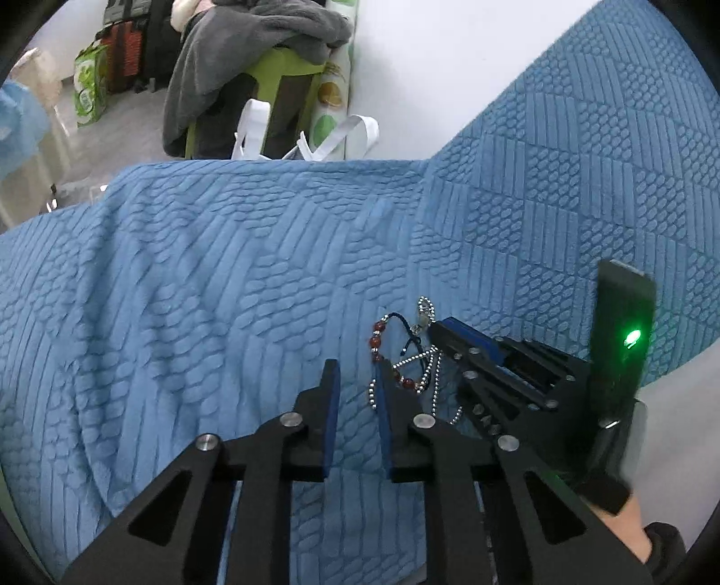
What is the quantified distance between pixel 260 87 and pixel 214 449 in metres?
0.59

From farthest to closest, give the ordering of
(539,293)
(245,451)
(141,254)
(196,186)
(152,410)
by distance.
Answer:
(539,293) → (196,186) → (141,254) → (152,410) → (245,451)

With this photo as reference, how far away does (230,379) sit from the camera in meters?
0.14

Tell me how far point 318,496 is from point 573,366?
0.18 m

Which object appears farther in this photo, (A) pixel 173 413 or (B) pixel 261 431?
(A) pixel 173 413

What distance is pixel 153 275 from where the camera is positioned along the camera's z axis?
0.447ft

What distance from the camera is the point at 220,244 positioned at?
168 millimetres

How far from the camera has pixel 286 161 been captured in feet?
0.77

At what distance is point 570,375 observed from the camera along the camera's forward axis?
130mm

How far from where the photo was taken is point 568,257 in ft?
0.68

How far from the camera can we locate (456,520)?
0.04 metres

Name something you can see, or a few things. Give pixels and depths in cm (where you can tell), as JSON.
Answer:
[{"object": "blue quilted cover", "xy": [202, 269], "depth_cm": 15.5}, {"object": "red bead bracelet", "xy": [375, 341]}, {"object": "silver ball chain", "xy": [428, 370]}, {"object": "grey garment", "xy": [252, 40]}, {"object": "white-handled bag", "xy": [334, 141], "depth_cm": 42.8}, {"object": "green stool", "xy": [288, 67], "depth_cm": 39.4}]

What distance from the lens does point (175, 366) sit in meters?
0.12

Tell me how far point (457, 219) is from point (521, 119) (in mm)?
139

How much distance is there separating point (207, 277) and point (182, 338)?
42mm

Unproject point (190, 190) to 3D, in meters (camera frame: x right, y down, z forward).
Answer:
(-0.127, -0.082, 0.174)

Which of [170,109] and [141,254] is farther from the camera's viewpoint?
[170,109]

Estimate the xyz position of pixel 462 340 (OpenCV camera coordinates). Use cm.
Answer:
(7.3, 2.9, 17.6)
